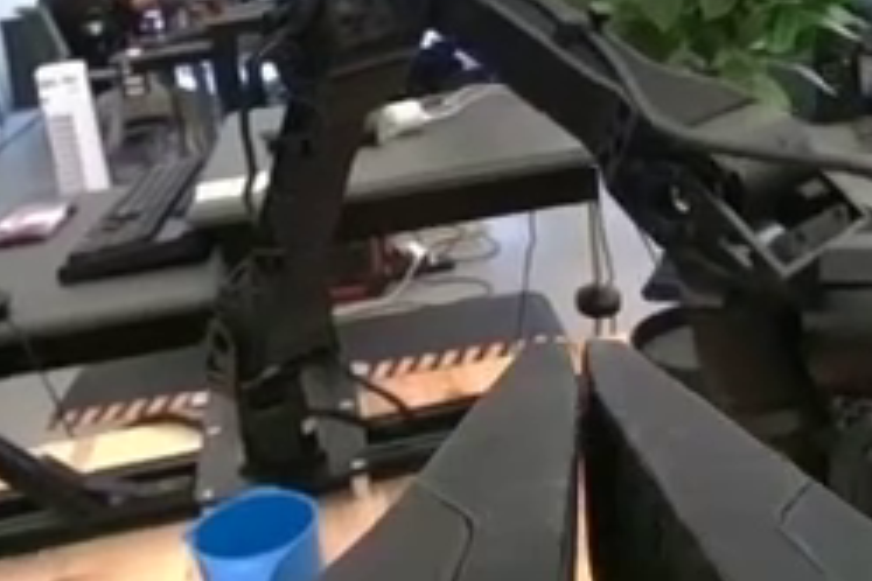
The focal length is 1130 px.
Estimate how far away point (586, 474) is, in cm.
9.1
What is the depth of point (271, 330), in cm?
79.1
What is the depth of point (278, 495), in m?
0.731
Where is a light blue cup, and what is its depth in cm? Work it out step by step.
Pixel: (257, 547)
Endpoints: (201, 572), (317, 535)
Span in the image = sqrt((317 - 201)^2 + (572 - 535)^2) = 122 px
Real span ≈ 7.1 cm
Depth = focal length * real span / span in the image = 1130 * 7.1 / 122 = 65.8 cm
